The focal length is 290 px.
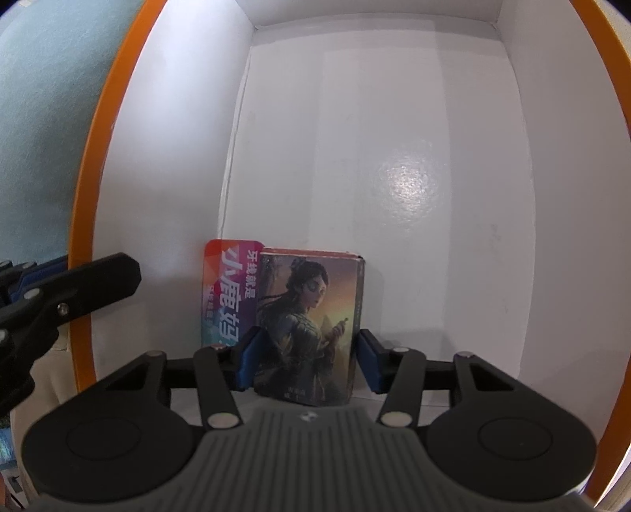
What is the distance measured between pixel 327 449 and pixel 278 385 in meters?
0.079

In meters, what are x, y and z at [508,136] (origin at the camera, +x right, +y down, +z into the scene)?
(0.115, -0.081, 0.136)

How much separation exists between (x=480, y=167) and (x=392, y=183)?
0.053 metres

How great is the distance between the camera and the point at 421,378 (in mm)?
75

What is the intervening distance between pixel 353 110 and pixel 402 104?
3.0cm

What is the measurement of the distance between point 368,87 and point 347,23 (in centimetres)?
7.1

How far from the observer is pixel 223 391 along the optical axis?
6.7 centimetres

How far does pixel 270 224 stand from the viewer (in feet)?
0.554

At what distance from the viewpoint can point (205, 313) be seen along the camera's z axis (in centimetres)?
17.1

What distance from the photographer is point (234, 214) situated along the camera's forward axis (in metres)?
0.175

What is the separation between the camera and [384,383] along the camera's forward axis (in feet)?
0.299

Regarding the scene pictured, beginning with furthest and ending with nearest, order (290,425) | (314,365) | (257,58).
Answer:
(257,58)
(314,365)
(290,425)

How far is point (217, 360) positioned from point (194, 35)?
0.180 metres

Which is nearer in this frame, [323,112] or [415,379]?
[415,379]

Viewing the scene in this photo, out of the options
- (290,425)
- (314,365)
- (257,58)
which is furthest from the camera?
(257,58)

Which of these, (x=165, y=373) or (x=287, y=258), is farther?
(x=287, y=258)

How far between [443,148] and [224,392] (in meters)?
0.160

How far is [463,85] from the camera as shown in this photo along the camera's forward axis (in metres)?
0.142

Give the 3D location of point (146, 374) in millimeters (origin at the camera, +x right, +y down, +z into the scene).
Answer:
(-54, 33, 75)

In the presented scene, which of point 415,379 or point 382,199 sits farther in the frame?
point 382,199

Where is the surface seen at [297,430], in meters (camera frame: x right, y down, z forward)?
(-0.005, 0.034, 0.054)

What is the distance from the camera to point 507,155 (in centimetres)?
13.6

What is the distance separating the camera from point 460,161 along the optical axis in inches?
5.64
